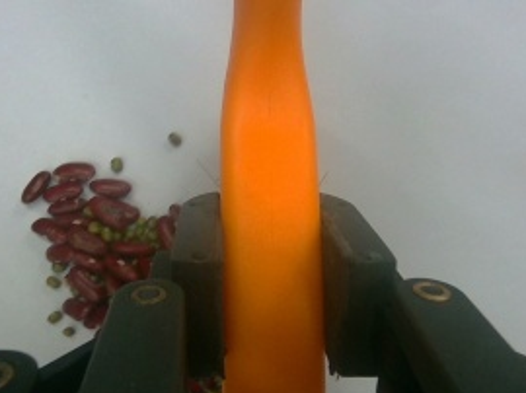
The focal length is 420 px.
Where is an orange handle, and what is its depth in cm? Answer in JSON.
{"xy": [275, 362], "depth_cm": 8.1}
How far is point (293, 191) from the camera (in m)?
0.079
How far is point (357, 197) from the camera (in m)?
0.170
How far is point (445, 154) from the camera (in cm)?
17.4
